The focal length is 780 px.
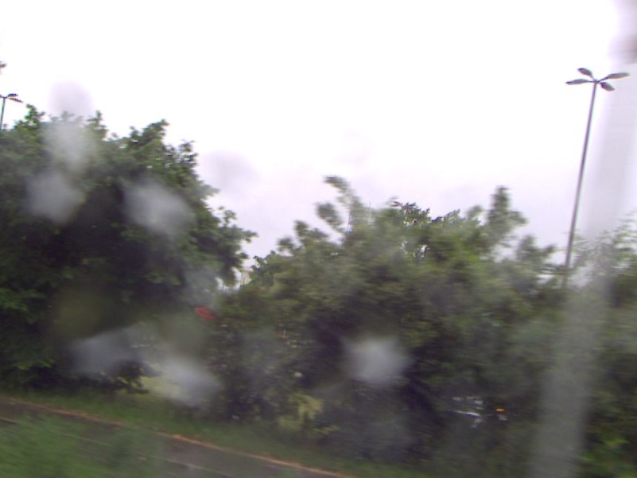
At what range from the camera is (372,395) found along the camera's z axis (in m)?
11.1

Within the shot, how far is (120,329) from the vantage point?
14.0 m

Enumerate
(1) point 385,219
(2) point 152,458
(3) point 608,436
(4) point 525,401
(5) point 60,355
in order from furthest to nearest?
(5) point 60,355, (1) point 385,219, (4) point 525,401, (3) point 608,436, (2) point 152,458

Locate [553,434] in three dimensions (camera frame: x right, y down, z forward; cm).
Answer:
(292, 234, 971)

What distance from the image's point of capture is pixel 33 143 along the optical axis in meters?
13.8

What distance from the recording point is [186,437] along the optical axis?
1111 centimetres

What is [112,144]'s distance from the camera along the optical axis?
1558 cm

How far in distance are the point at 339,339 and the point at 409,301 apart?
3.97 feet

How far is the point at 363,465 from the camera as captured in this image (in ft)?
34.1

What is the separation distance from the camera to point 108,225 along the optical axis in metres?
15.9

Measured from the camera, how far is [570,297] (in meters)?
10.7

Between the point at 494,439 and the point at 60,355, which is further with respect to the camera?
the point at 60,355

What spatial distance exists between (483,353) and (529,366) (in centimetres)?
74

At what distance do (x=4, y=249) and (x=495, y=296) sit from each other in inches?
330

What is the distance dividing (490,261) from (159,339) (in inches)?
298

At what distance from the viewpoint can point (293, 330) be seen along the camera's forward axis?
41.7ft

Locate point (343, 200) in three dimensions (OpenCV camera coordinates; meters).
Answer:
(0.36, -0.54, 12.18)

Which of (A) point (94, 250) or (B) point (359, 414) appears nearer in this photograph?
(B) point (359, 414)

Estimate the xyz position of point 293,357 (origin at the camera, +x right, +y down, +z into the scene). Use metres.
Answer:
(-0.37, 1.73, 11.81)

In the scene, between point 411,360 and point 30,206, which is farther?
point 30,206

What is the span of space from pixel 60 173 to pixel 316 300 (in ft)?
15.1

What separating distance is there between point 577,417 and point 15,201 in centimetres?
935

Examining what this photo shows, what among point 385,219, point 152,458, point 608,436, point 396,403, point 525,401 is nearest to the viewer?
point 152,458
